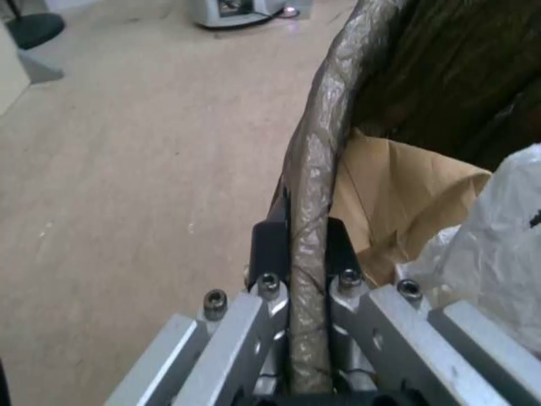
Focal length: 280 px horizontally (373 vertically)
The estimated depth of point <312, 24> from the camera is 53 inches.
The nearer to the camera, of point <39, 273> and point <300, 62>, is point <39, 273>.
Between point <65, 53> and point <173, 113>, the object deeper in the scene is point <65, 53>.
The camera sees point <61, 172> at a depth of 34 inches.
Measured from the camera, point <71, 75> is 48 inches away.
